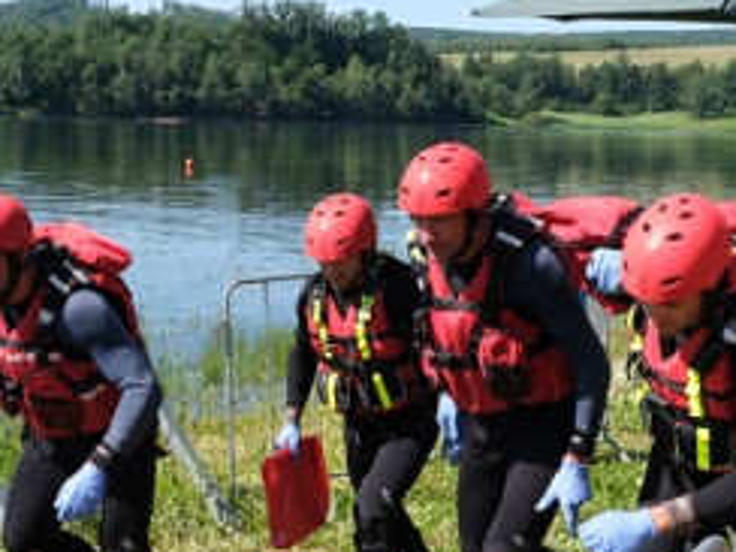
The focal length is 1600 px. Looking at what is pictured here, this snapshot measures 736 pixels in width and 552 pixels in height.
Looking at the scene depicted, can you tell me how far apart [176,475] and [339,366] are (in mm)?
2666

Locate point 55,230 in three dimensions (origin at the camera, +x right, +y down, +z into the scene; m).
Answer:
(-1.23, -0.18, 6.33)

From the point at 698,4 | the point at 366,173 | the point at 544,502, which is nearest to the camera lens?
the point at 544,502

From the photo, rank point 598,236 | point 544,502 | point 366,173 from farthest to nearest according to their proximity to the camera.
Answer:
point 366,173, point 598,236, point 544,502

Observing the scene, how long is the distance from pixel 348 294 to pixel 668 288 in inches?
77.7

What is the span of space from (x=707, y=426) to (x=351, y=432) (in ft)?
6.99

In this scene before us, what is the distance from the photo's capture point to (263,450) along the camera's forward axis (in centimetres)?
1028

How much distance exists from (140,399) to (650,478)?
1857mm

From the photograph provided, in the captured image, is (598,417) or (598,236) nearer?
(598,417)

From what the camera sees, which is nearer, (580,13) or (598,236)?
(598,236)

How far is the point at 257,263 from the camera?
27736mm

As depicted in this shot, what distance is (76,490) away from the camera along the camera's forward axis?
5.62m

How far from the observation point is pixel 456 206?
5308 mm

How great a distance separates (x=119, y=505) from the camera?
590 centimetres

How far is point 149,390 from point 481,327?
123cm

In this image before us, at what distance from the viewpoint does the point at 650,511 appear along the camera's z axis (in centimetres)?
433

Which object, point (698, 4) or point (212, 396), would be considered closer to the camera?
point (698, 4)

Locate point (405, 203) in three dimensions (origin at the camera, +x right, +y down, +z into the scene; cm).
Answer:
(13, -24, 548)

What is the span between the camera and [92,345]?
18.8ft

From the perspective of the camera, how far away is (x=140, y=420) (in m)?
5.68

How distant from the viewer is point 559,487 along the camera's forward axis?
199 inches

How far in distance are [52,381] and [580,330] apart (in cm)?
193

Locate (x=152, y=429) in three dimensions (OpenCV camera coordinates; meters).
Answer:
(-0.79, 0.57, 5.86)
